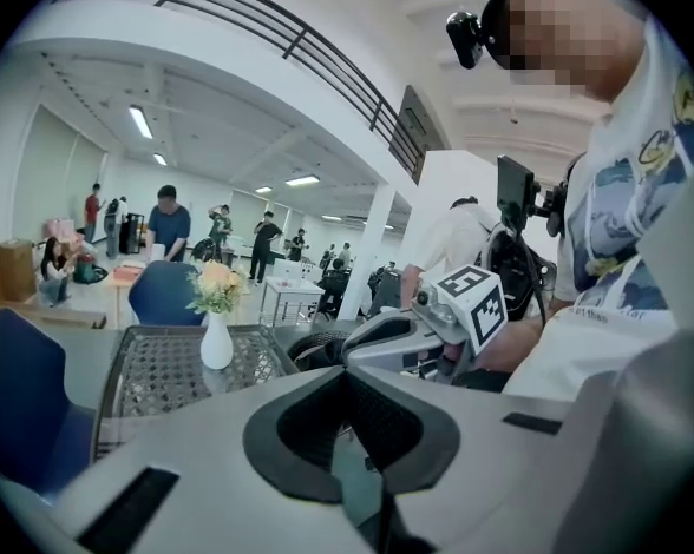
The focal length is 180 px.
Q1. Of the spot at pixel (226, 255) and the spot at pixel (260, 184), which one is farther from the camera?
A1. the spot at pixel (260, 184)

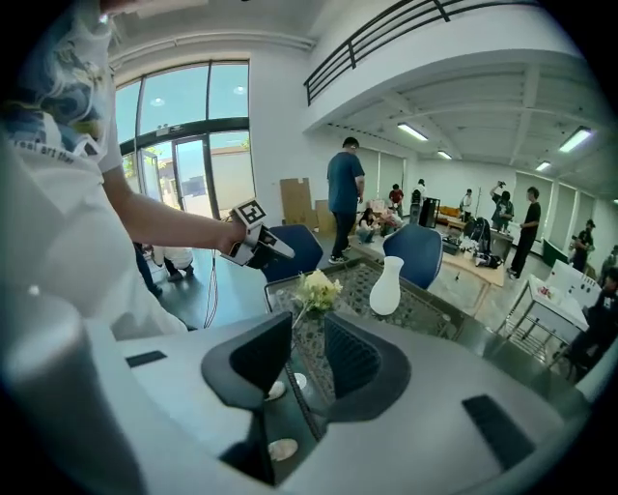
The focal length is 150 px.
Q2. Of the spot at pixel (347, 280) and the spot at pixel (431, 183), which one is farther from the camera?
A2. the spot at pixel (431, 183)

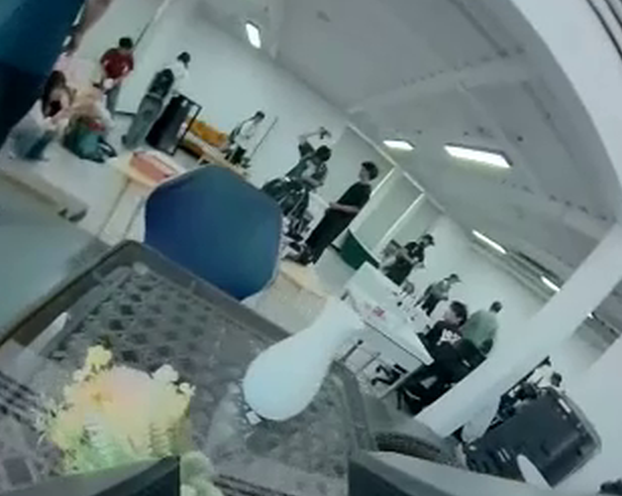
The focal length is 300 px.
Q3. Of the spot at pixel (188, 367) and the spot at pixel (475, 436), which one is farther from the camera?
A3. the spot at pixel (475, 436)

